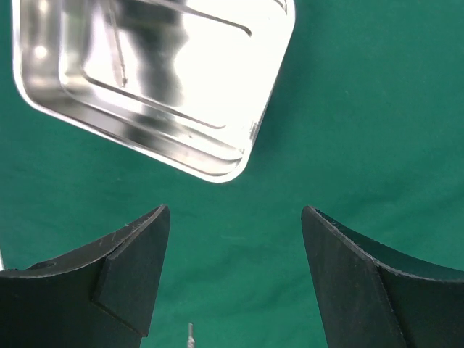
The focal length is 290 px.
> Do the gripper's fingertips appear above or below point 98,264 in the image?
above
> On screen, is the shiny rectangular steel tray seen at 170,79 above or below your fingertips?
above
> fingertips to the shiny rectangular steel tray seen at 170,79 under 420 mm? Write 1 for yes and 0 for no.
1
